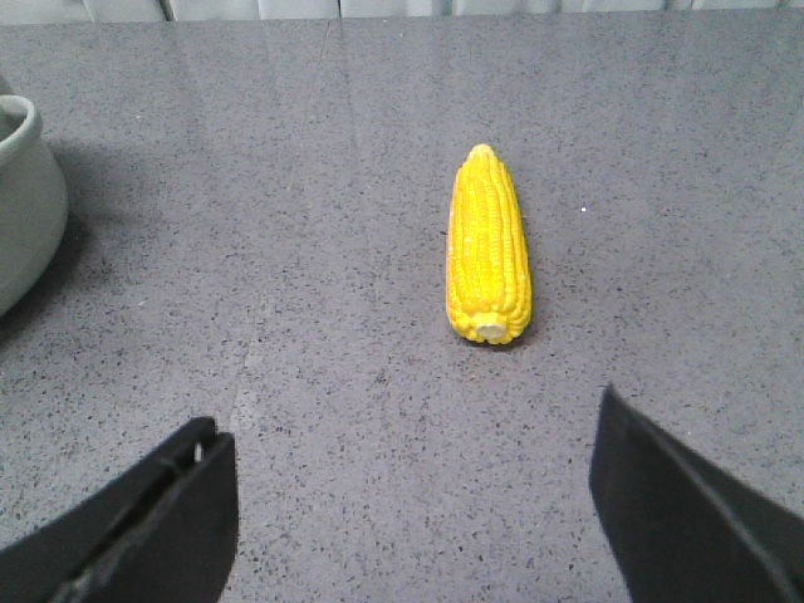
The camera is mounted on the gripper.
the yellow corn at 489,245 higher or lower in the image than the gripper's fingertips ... higher
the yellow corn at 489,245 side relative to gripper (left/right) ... right
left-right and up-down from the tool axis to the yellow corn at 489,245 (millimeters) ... right by 50 / down by 37
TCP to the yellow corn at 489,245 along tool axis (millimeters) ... 263
